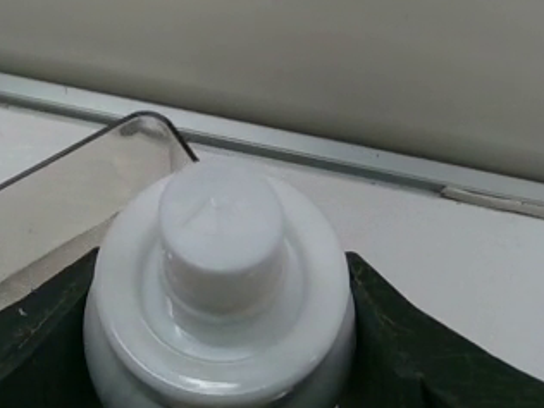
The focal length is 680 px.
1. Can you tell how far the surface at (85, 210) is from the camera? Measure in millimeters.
228 mm.
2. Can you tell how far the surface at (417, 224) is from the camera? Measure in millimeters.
262 mm.
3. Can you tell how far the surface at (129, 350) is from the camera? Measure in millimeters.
108 mm.
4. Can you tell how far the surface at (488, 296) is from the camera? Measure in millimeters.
253 mm.
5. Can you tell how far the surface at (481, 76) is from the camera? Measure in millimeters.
238 mm.
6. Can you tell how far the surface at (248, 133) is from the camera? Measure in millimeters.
274 mm.
